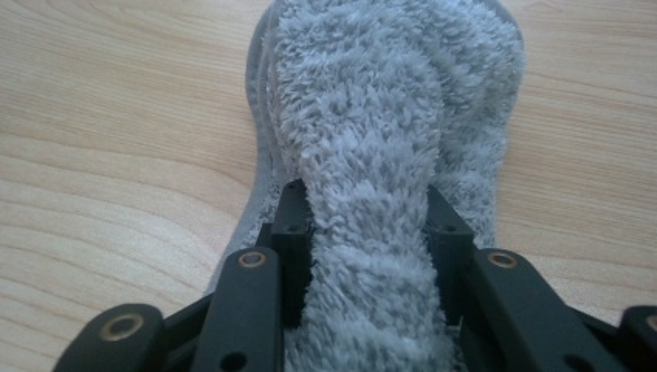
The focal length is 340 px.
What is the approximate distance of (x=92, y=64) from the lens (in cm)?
17.5

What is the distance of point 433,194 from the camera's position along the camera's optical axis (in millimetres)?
86

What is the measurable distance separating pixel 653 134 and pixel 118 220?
0.222 m

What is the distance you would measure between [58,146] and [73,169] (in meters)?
0.017

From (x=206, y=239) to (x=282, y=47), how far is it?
0.074 meters

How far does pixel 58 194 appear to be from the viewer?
0.132 meters

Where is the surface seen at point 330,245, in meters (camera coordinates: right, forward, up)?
(0.001, 0.072, -0.013)

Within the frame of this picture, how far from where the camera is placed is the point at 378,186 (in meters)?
0.072

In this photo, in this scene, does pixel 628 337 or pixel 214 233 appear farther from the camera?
pixel 214 233

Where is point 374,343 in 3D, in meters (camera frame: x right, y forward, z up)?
(0.009, 0.063, -0.030)

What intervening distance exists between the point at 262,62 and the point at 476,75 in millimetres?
58

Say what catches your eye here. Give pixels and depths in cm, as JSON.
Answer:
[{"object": "cloth", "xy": [388, 117], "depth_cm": 7.5}]

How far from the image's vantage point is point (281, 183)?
0.102 meters

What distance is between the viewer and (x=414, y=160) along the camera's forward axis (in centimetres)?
7.4

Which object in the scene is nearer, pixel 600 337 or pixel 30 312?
pixel 600 337

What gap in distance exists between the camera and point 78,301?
109mm

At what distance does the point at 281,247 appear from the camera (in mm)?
71
